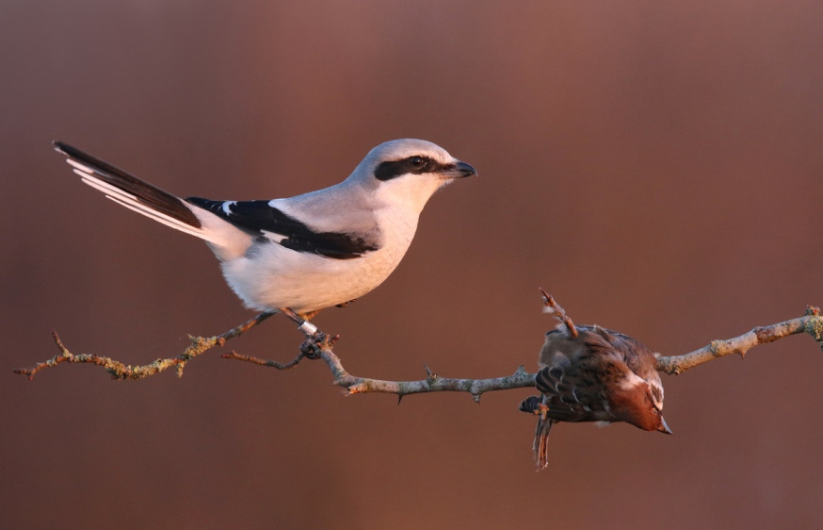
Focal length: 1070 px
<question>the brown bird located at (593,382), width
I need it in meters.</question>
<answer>0.061 meters</answer>
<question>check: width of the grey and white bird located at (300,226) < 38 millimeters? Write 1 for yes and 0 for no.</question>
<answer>0</answer>
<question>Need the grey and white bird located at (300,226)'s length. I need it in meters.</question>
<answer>0.246 meters</answer>
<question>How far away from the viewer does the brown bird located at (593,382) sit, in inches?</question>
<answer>20.2 inches</answer>
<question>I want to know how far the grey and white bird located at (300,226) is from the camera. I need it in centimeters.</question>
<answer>67.3 centimeters</answer>
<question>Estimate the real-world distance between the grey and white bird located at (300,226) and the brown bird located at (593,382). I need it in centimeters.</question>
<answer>23.8 centimeters</answer>
